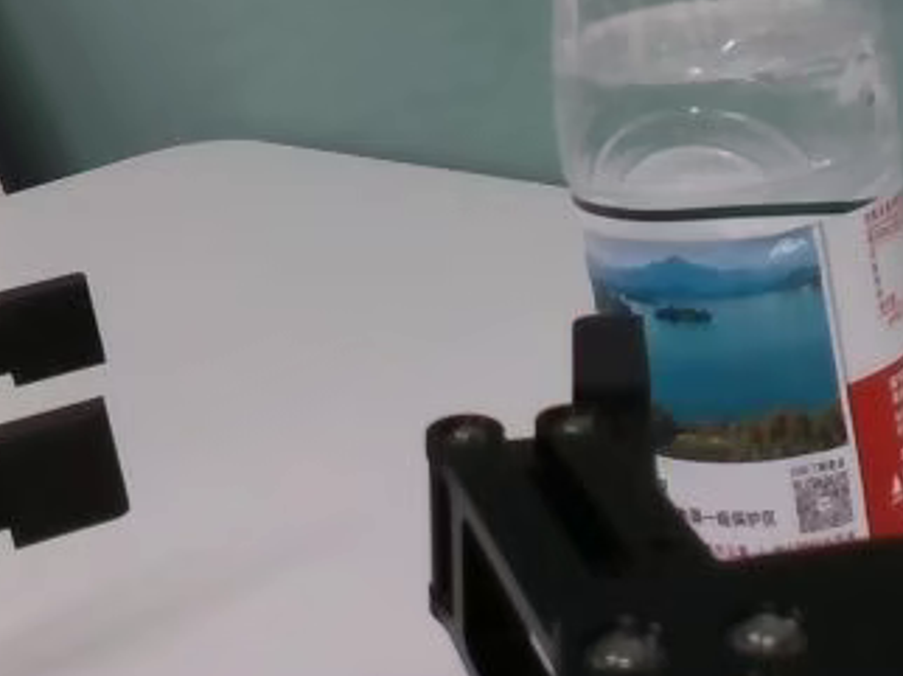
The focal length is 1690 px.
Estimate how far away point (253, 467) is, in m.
0.548
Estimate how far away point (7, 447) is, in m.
0.262
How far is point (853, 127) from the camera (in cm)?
29.9
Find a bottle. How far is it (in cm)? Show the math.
Location: (727, 127)
Opposite edges: (556, 107), (886, 59)
Apparent span = √((886 − 556)² + (107 − 59)²) = 333 px
Actual span ≈ 6.1 cm
Distance = focal length × actual span ÷ apparent span = 1690 × 6.1 ÷ 333 = 31.0 cm
